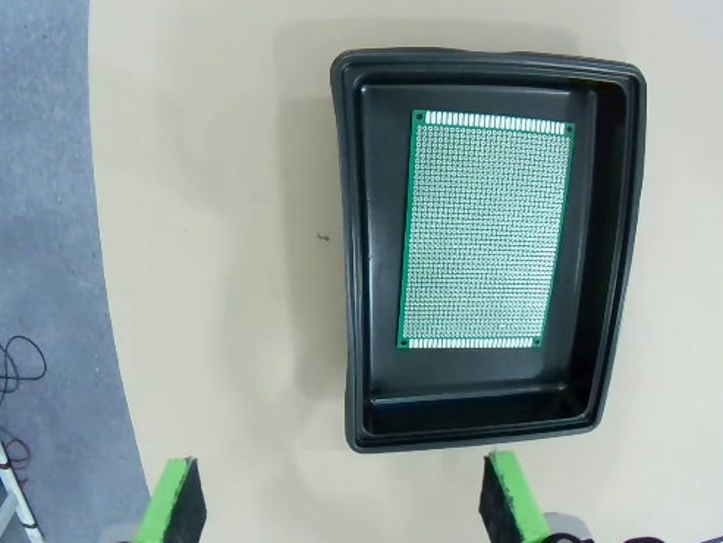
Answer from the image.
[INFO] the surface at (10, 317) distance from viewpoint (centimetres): 117.4
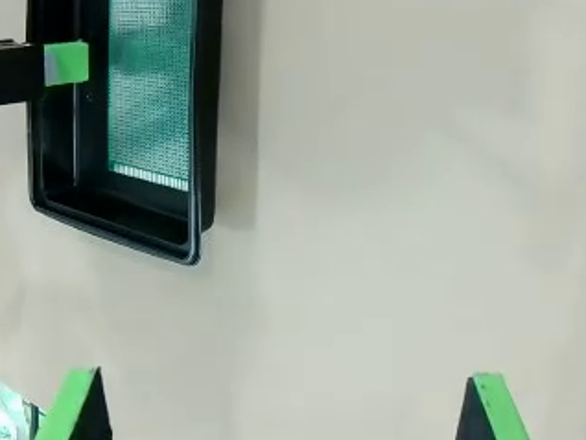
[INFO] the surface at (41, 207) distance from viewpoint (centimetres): 38.7
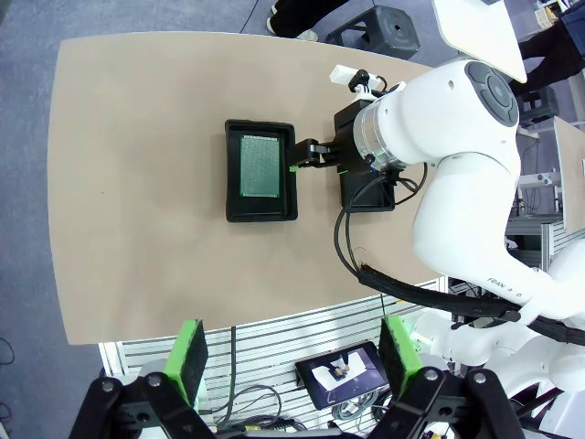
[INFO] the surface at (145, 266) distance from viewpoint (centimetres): 55.3
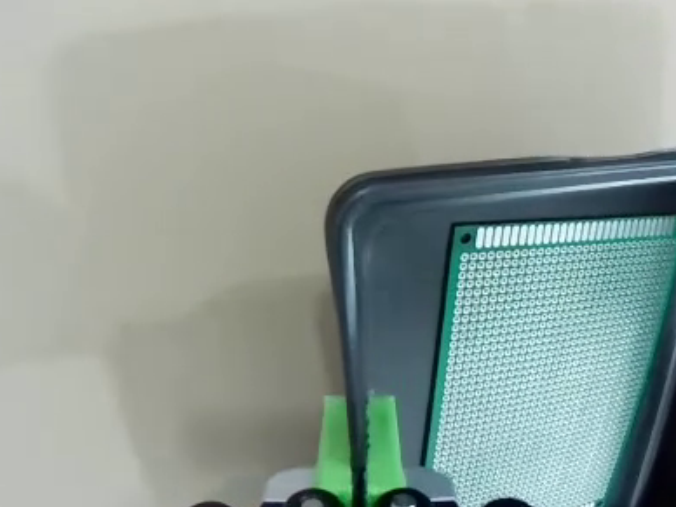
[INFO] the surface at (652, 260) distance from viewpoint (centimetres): 15.6
